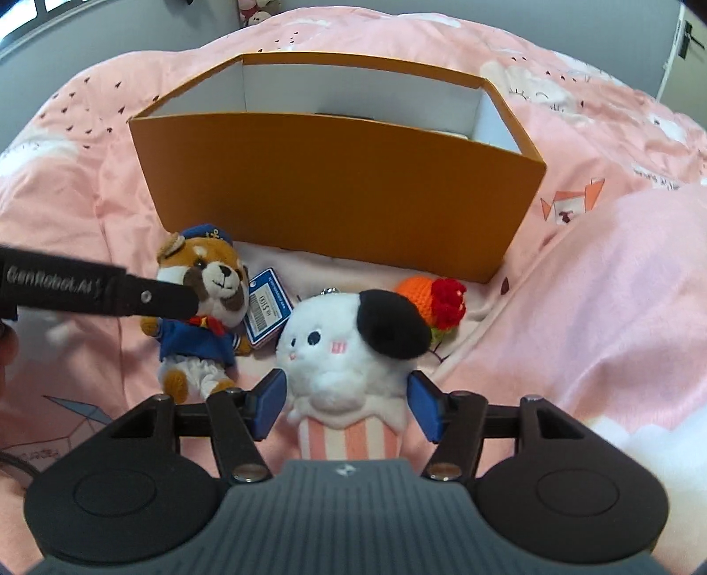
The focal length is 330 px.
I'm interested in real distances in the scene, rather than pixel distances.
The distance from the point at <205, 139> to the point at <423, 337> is 185 millimetres.
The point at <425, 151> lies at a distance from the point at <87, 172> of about 384 millimetres.
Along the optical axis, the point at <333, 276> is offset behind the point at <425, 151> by 76 millimetres.
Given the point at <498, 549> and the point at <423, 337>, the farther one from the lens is the point at <423, 337>.
